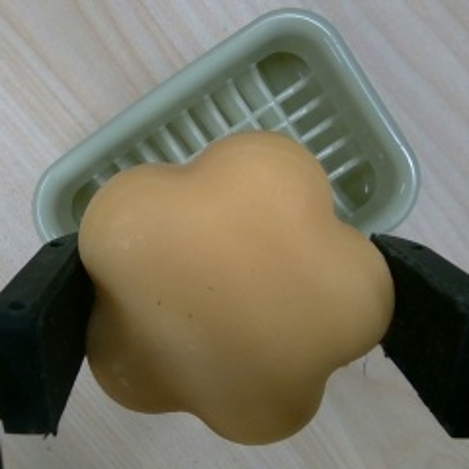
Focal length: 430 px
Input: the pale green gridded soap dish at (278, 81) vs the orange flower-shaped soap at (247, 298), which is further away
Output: Between the pale green gridded soap dish at (278, 81) and the orange flower-shaped soap at (247, 298), the object deeper in the scene is the pale green gridded soap dish.
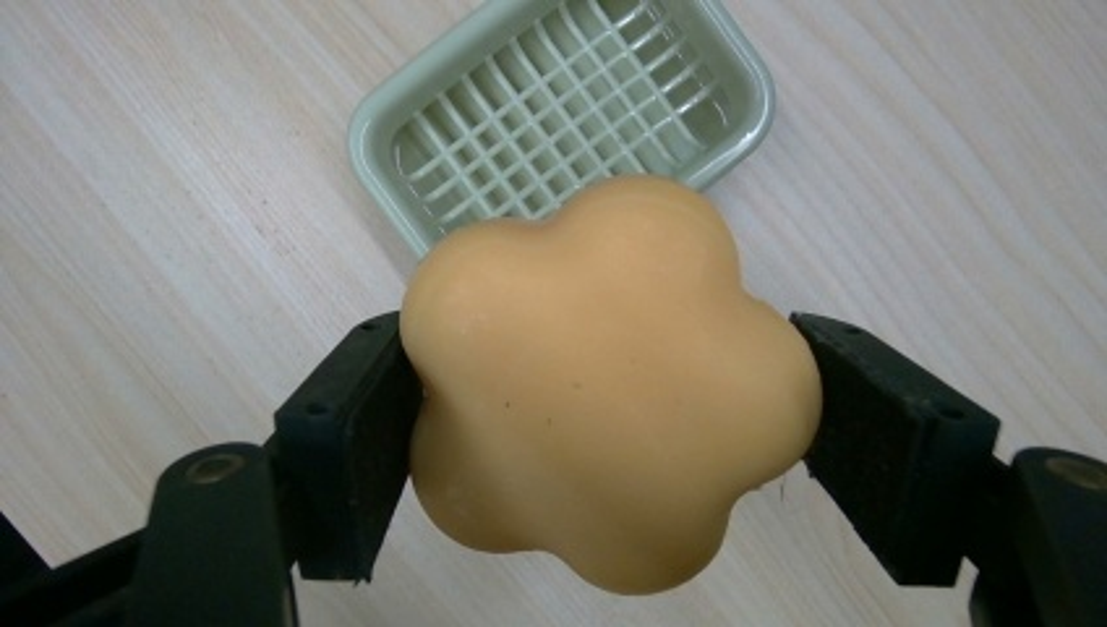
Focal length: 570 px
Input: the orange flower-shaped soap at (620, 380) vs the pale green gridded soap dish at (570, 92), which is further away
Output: Between the orange flower-shaped soap at (620, 380) and the pale green gridded soap dish at (570, 92), the object deeper in the scene is the pale green gridded soap dish.
